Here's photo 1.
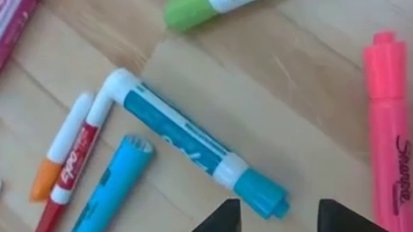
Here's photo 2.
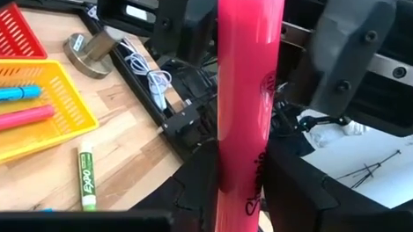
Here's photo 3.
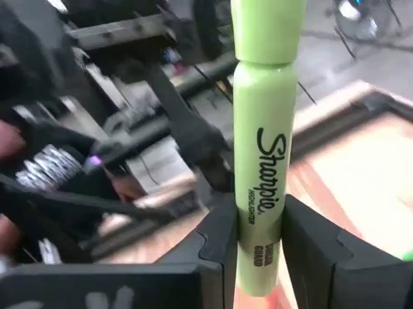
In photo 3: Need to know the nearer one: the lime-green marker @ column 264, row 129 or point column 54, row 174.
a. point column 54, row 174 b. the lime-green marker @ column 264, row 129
b. the lime-green marker @ column 264, row 129
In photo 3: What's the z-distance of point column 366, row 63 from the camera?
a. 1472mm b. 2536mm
b. 2536mm
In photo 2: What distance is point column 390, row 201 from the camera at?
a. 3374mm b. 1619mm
a. 3374mm
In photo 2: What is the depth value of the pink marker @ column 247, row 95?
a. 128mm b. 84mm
b. 84mm
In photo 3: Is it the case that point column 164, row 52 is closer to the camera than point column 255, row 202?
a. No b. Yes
a. No
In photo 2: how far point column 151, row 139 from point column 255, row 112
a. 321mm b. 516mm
b. 516mm
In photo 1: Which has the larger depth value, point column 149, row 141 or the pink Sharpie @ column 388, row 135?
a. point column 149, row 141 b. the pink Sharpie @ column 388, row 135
a. point column 149, row 141
